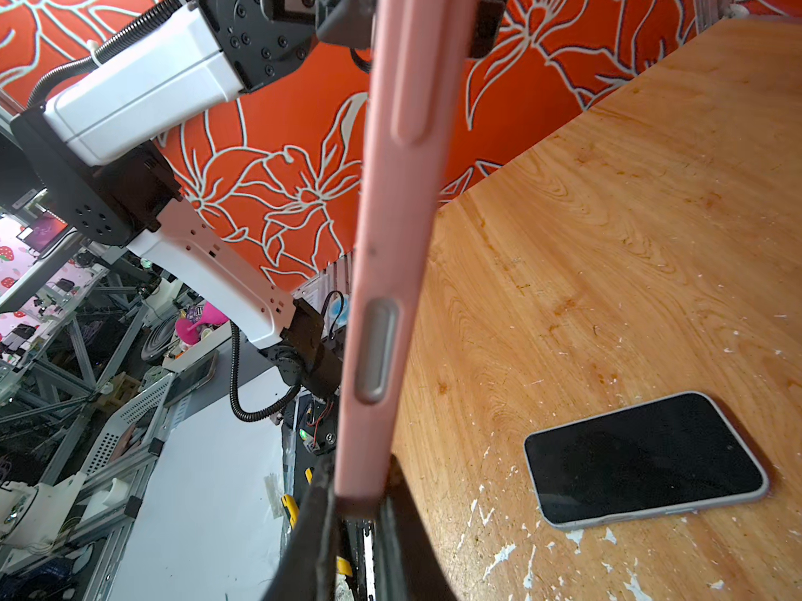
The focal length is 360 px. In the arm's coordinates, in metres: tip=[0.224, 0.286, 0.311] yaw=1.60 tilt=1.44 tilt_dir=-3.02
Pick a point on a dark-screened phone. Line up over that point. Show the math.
Dark-screened phone: pixel (645, 458)
Spot straight below the gripper: below the image
Gap right in the image: about 0.084 m
Gap up in the image: about 0.101 m
Image right, in the arm's axes = (cos(yaw), sin(yaw)) = (cos(1.60), sin(1.60)) = (-0.029, 1.000)
Image up, in the arm's axes = (-sin(yaw), cos(yaw)) = (-1.000, -0.029)
Move = gap right * image right + gap up * image up = 0.084 * (-0.029, 1.000) + 0.101 * (-1.000, -0.029) = (-0.103, 0.081) m
Target = tip + move = (0.224, 0.286) + (-0.103, 0.081) = (0.121, 0.367) m
Distance to move = sqrt((-0.103)^2 + 0.081^2) = 0.131 m
Lined up before moving (within 0.02 m)? 0.131 >= 0.02, so no
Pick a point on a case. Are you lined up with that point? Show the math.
Case: pixel (403, 205)
Spot straight below the gripper: below the image
Gap right in the image: about 0.048 m
Gap up in the image: about -0.002 m
Image right, in the arm's axes = (cos(yaw), sin(yaw)) = (cos(1.60), sin(1.60)) = (-0.029, 1.000)
Image up, in the arm's axes = (-sin(yaw), cos(yaw)) = (-1.000, -0.029)
Move = gap right * image right + gap up * image up = 0.048 * (-0.029, 1.000) + (-0.002) * (-1.000, -0.029) = (0.001, 0.048) m
Target = tip + move = (0.224, 0.286) + (0.001, 0.048) = (0.225, 0.334) m
Distance to move = sqrt(0.001^2 + 0.048^2) = 0.048 m
Lined up (within 0.02 m)? 0.048 >= 0.02, so no
